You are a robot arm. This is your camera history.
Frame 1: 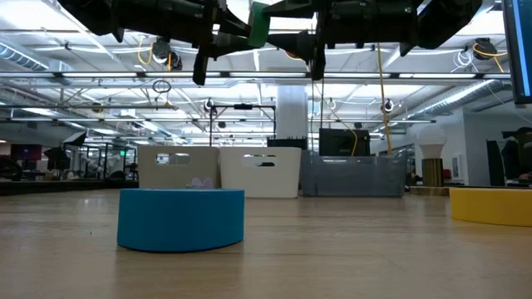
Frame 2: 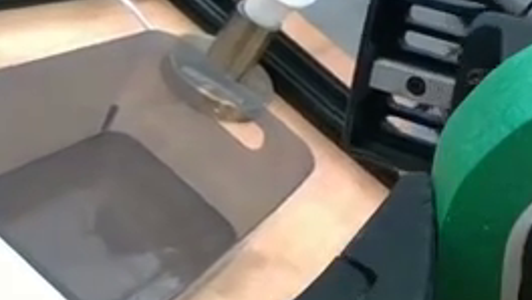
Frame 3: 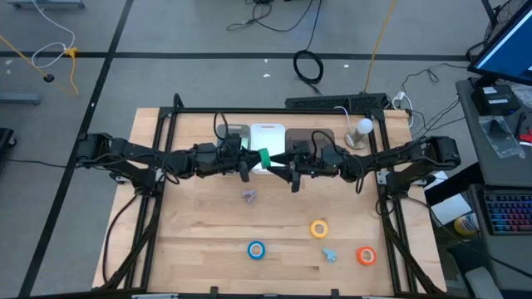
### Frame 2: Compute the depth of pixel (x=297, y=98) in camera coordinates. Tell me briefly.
Roughly 611mm from the viewpoint.

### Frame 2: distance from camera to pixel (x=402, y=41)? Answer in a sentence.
I'd estimate 200mm.

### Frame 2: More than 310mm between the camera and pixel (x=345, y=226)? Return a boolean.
True

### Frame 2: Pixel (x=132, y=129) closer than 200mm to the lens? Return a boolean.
False

